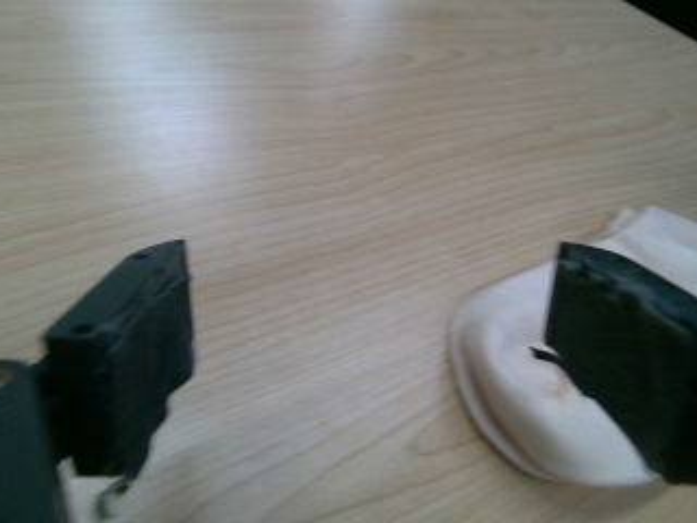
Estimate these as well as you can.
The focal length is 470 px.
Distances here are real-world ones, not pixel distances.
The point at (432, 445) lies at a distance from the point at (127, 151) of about 16.8 cm.
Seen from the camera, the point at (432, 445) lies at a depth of 14.8 cm.
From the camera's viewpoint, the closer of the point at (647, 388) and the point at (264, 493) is the point at (647, 388).
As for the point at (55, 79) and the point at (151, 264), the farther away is the point at (55, 79).
